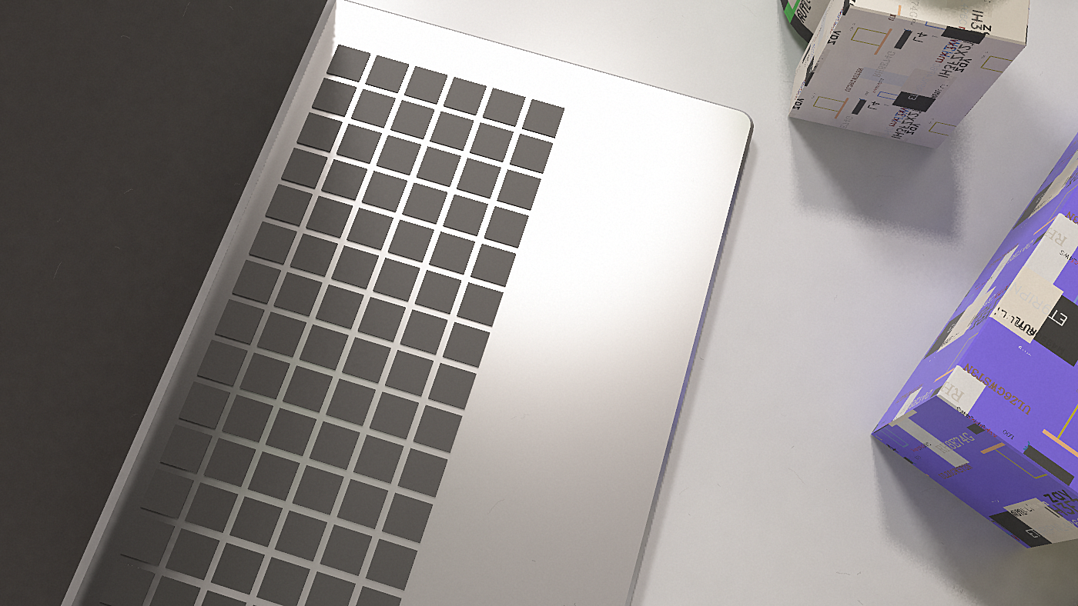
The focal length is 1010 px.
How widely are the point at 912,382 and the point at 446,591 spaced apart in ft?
0.697

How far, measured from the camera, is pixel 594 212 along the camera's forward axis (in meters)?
0.454

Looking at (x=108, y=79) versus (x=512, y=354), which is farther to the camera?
(x=512, y=354)

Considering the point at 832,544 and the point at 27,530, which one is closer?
the point at 27,530

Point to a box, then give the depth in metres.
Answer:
(905, 64), 0.429 metres

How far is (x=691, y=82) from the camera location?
1.610ft

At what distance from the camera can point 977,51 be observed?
1.345 feet

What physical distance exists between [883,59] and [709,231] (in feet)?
0.336

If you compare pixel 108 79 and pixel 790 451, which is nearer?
pixel 108 79

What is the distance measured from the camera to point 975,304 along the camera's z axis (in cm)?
42.2

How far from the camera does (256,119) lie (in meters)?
0.438

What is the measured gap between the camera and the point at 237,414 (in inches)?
16.45

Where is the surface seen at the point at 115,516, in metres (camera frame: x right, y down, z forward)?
(-0.169, 0.085, 0.404)

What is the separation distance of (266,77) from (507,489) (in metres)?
0.204

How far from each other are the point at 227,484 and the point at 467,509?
0.319ft

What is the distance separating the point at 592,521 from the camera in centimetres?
40.9

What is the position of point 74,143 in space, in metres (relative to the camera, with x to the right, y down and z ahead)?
(-0.149, -0.051, 0.325)

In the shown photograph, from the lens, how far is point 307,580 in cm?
39.8
